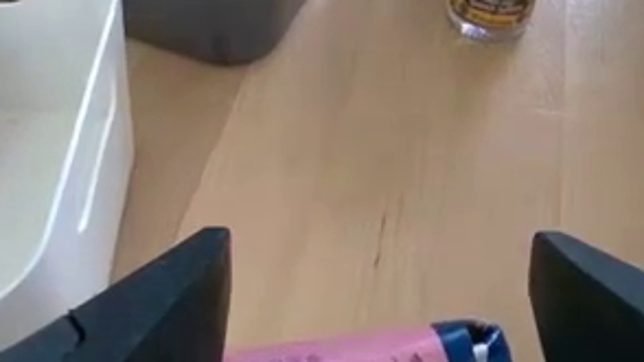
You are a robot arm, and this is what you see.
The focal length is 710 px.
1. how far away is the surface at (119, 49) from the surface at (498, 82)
6.8 inches
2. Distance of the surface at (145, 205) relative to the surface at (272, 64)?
3.6 inches
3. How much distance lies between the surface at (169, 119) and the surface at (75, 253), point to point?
4.4 inches
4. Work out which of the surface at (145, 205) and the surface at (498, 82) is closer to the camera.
the surface at (145, 205)
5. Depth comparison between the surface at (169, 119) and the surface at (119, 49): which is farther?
the surface at (169, 119)
